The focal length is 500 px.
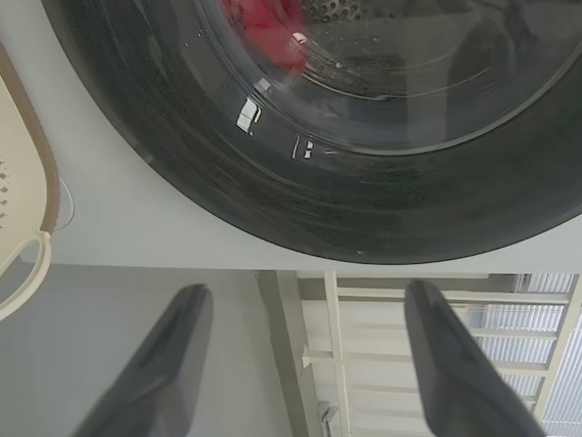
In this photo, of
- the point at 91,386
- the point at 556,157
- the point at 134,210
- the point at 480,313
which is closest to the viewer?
the point at 556,157

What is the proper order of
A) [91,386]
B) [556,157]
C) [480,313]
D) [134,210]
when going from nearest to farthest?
[556,157], [134,210], [91,386], [480,313]

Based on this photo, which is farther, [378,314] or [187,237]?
[378,314]

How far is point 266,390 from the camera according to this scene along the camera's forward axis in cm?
182.9

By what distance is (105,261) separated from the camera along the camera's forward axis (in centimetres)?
59.3

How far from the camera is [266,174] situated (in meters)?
0.439

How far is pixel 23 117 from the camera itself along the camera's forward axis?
1.553 ft

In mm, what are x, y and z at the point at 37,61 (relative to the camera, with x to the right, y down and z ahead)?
(-222, -137, 451)

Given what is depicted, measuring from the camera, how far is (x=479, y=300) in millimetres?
1883

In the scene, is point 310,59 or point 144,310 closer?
point 310,59

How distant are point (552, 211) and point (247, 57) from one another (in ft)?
0.939

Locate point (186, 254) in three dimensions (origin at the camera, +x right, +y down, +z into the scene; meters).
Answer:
(-0.115, 0.042, 0.561)

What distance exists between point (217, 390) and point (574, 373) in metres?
1.595

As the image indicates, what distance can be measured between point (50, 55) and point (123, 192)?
0.474 ft

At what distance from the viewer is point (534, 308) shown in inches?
72.60

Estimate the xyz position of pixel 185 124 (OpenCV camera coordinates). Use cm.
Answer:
(-8.6, -7.6, 42.0)

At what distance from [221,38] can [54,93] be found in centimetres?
16.7

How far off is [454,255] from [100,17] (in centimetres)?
34.4

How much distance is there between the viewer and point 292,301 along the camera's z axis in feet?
6.296

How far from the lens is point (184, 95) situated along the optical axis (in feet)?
1.356

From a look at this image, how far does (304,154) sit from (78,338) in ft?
1.739

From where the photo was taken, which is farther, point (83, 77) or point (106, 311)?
point (106, 311)

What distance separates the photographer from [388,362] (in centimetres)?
211.2
